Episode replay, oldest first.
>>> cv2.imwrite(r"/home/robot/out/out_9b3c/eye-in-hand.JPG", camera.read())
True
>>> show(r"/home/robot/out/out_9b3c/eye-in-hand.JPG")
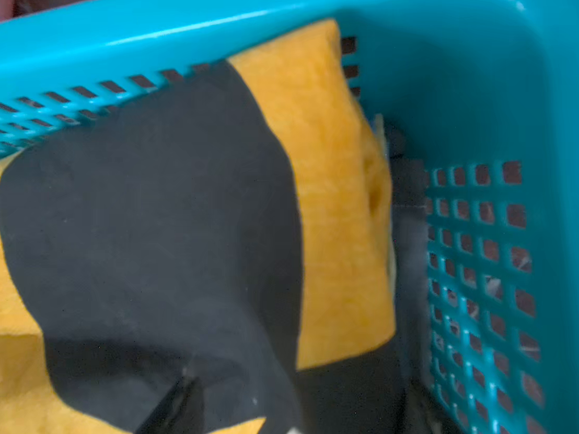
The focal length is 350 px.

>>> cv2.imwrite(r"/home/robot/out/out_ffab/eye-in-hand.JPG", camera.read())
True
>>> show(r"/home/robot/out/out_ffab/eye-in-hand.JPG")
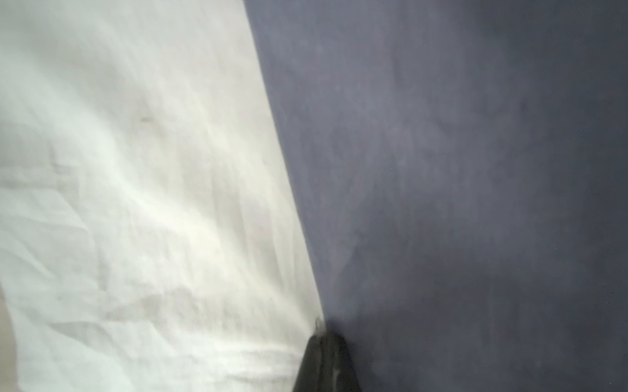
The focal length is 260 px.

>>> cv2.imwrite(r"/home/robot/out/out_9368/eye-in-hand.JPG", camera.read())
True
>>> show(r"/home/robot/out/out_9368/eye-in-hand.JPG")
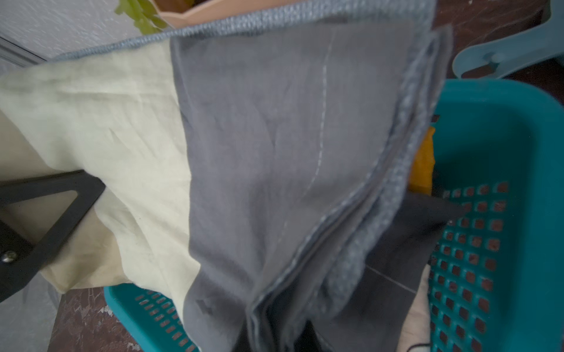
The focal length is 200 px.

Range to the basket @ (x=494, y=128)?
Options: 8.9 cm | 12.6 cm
12.6 cm

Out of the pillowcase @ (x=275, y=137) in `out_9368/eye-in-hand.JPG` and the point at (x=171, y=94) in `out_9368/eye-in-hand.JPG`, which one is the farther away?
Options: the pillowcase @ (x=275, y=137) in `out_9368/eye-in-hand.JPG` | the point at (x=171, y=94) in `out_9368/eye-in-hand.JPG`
the point at (x=171, y=94) in `out_9368/eye-in-hand.JPG`

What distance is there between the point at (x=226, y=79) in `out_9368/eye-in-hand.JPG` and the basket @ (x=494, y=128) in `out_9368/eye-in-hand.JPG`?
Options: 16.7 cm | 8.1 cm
16.7 cm

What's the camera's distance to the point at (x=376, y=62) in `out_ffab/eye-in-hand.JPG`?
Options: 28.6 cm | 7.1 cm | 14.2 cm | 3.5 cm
7.1 cm

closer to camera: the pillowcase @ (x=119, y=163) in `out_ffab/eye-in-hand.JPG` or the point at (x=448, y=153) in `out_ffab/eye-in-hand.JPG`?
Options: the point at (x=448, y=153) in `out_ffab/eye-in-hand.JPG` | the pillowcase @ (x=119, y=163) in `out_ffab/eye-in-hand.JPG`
the point at (x=448, y=153) in `out_ffab/eye-in-hand.JPG`

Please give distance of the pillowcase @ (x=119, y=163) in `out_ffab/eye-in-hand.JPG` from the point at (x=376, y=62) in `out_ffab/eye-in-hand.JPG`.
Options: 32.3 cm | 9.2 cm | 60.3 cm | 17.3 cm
9.2 cm

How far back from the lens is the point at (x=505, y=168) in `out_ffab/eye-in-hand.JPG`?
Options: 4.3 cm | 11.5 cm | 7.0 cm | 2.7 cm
7.0 cm

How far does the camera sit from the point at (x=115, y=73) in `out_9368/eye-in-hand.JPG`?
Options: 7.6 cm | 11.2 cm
11.2 cm

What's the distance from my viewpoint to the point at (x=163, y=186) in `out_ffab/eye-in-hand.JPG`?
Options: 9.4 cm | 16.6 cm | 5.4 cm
9.4 cm

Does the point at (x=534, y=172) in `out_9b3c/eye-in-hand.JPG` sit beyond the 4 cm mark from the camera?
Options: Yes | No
Yes

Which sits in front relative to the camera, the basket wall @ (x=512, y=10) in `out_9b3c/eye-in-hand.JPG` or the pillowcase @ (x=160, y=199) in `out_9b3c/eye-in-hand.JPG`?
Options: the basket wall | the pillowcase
the basket wall

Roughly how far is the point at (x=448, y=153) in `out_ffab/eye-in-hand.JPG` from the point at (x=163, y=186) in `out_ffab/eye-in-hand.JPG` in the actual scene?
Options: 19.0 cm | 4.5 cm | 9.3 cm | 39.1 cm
9.3 cm

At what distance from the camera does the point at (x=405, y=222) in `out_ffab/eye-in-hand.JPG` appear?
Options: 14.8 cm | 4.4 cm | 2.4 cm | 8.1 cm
8.1 cm

